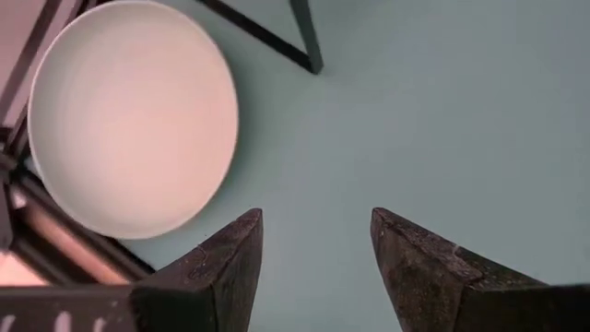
[request] Distance and direction, both horizontal and vertical, from the gripper's aim to the mint green plate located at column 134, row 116?
[reply] 0.160 metres to the left, then 0.008 metres up
